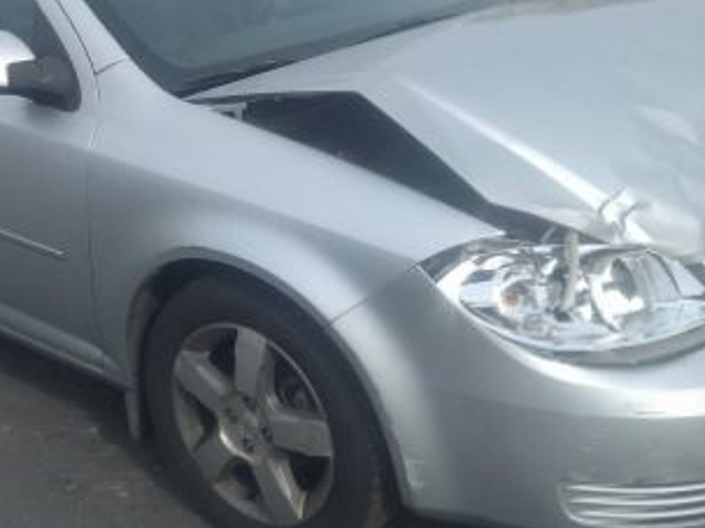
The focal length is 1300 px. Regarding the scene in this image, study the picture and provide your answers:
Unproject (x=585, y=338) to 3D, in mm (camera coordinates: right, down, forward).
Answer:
(464, 149, 2650)

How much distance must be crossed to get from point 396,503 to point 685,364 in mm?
751

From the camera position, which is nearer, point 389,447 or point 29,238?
point 389,447

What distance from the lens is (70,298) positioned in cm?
352

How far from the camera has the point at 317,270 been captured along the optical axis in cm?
285

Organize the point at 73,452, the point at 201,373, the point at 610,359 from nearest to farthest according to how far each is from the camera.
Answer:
the point at 610,359
the point at 201,373
the point at 73,452

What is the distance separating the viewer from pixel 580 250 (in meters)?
2.72

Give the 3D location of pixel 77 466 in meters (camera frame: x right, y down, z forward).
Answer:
(-0.80, 0.59, 3.73)

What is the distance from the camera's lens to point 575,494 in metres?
2.69

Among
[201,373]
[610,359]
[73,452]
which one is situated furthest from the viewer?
[73,452]

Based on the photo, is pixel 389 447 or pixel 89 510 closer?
pixel 389 447

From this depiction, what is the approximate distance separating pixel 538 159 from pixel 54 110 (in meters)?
1.33

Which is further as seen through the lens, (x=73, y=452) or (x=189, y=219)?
(x=73, y=452)

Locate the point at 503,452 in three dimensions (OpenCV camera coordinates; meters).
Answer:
(0.31, 0.39, 2.70)

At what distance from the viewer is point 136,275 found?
325cm

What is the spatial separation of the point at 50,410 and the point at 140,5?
1.35m

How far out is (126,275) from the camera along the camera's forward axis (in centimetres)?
328

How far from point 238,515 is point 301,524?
22 cm

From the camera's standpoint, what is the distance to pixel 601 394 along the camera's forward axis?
8.50ft

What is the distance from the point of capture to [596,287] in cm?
268

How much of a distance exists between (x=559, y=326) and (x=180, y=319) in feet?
3.27

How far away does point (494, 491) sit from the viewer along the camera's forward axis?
2.77 m

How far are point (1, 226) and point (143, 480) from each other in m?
0.83
